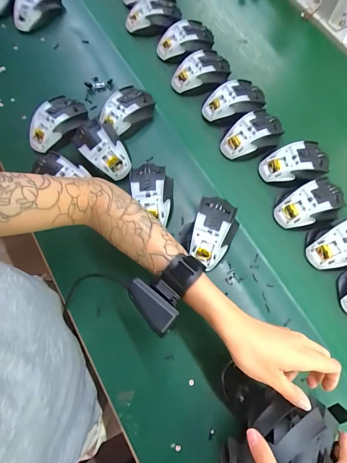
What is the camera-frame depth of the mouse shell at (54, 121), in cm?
50.6
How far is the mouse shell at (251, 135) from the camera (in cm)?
50.8
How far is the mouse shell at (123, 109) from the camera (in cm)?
51.5
